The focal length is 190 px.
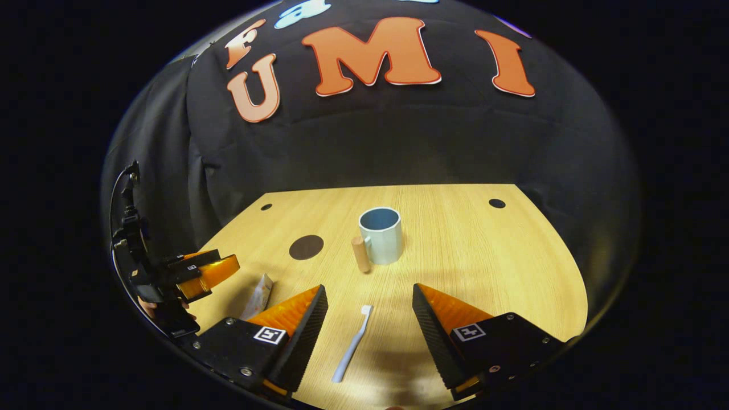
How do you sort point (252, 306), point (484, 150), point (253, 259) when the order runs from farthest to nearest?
point (484, 150) > point (253, 259) > point (252, 306)

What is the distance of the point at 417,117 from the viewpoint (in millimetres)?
470

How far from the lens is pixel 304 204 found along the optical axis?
0.659 meters

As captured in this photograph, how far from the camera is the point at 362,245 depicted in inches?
11.00

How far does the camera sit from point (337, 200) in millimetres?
640

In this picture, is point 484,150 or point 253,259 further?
point 484,150

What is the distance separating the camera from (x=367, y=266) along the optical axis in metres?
0.308

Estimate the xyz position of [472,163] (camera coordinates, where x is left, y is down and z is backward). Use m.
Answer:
(-0.364, -0.181, -0.530)

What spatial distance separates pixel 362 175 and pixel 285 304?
0.621 metres

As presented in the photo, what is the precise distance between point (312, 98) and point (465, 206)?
2.010 feet

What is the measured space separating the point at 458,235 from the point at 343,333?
31.7 centimetres

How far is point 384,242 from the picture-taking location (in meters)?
0.309

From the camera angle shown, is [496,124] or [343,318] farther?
[496,124]

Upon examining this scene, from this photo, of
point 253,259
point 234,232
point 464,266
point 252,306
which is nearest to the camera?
point 252,306

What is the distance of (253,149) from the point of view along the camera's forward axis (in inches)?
27.02

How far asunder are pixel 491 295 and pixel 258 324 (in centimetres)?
31.3

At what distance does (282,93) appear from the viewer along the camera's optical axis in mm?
473

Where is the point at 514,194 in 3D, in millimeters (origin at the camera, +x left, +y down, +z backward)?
(-497, -61, -467)

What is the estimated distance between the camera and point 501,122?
1.276 feet

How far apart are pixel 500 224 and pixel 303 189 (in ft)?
2.559

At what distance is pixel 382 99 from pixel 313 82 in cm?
23.7

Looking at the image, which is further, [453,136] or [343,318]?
[453,136]

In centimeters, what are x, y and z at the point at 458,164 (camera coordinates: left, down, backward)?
(-31.5, -17.8, -54.9)
